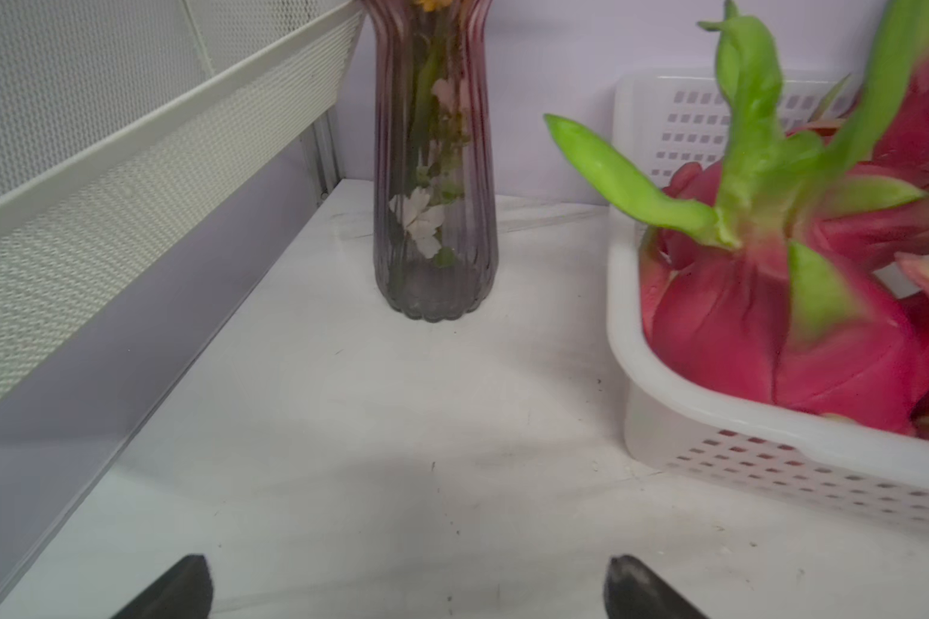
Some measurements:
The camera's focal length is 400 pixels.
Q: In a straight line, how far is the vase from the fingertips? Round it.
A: 22 centimetres
